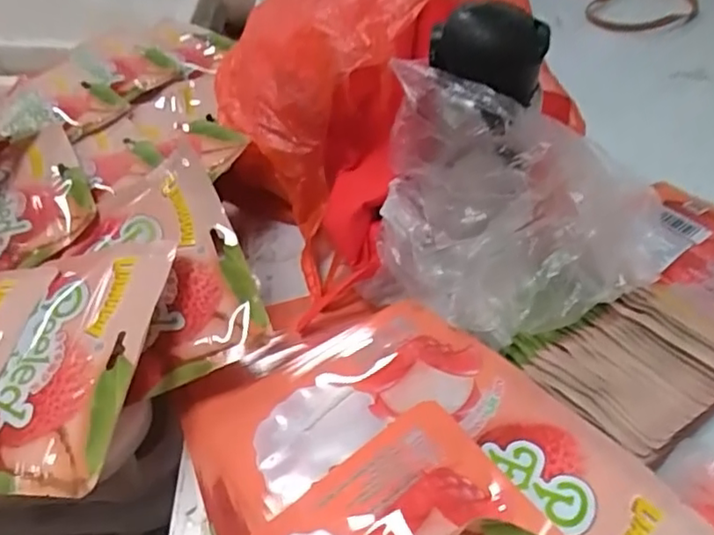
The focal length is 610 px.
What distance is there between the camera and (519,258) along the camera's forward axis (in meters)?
0.378

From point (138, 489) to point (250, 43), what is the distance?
0.342 meters

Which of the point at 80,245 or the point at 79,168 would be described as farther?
the point at 79,168

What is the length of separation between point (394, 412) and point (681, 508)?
0.149 meters

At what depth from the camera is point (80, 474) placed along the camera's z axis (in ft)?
0.989

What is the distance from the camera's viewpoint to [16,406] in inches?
12.89

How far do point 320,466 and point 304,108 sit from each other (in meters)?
0.248

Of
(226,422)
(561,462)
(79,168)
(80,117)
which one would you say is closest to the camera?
(561,462)

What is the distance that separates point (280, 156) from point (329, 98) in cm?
6.4

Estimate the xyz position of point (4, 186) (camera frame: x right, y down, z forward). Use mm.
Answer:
(-272, -62, 473)

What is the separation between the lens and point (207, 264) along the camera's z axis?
0.392m

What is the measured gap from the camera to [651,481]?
30.7cm

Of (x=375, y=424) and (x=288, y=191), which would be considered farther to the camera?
(x=288, y=191)

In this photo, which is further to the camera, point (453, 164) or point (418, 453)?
point (453, 164)

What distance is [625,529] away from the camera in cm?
29.6

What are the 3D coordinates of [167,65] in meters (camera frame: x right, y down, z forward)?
(-0.186, -0.198, 0.602)

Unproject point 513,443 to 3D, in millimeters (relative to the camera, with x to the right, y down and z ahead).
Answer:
(85, 96, 333)

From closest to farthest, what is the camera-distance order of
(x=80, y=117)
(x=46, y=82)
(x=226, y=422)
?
1. (x=226, y=422)
2. (x=80, y=117)
3. (x=46, y=82)

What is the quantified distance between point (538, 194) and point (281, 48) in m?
0.217

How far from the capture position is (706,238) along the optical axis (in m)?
0.496

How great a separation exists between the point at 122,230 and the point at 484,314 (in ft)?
0.799

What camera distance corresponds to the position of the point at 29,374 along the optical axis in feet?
1.113

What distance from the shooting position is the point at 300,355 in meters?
0.396
